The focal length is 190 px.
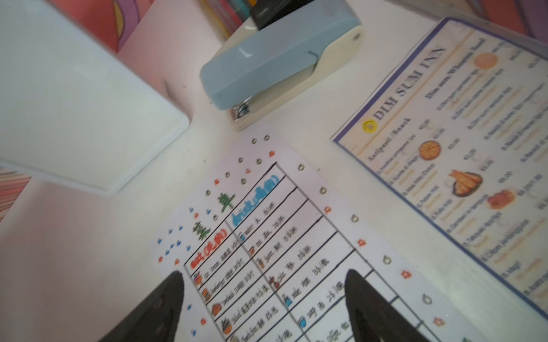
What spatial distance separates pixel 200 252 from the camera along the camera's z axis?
21.5 cm

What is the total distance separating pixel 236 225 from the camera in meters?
0.208

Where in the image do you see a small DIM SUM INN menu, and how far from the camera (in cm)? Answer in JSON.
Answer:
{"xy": [465, 165], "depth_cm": 16.0}

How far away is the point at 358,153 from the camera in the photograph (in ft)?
0.605

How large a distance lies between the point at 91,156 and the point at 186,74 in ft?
0.511

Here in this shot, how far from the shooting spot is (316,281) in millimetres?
176

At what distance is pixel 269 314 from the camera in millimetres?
183

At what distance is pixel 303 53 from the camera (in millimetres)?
177

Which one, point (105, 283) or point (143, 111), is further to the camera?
point (105, 283)

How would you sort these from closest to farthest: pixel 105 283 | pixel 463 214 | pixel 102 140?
1. pixel 463 214
2. pixel 102 140
3. pixel 105 283

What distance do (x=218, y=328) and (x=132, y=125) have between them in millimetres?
231

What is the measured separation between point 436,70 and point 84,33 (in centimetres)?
30.4

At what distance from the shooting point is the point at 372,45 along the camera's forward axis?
20.0 cm

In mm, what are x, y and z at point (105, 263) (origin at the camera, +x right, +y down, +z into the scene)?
(-234, 120, 258)

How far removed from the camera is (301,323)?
0.174 m

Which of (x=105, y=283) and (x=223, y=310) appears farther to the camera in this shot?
(x=105, y=283)

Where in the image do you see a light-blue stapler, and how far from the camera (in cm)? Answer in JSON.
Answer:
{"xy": [276, 64], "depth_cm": 17.5}

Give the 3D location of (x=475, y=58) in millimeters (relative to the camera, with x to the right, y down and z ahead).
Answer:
(170, -89, 172)

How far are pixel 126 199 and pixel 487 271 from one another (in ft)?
1.260
